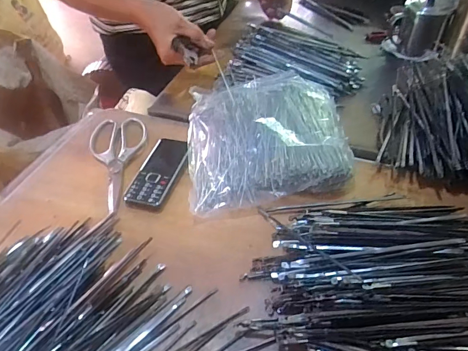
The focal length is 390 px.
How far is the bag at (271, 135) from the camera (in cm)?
54.5
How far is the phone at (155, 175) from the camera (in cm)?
52.8
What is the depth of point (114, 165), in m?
0.55
